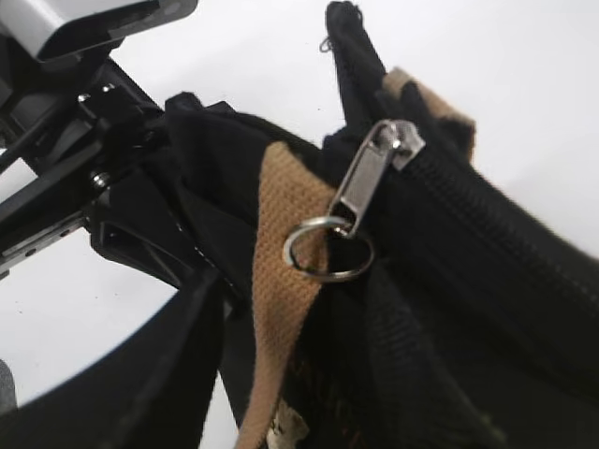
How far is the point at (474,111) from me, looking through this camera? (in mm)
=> About 353 mm from the camera.
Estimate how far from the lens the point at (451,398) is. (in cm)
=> The depth is 6.5 cm.
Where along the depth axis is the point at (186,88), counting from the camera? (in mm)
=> Somewhere near 480 mm.
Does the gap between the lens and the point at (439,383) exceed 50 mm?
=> yes
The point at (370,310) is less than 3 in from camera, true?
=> no
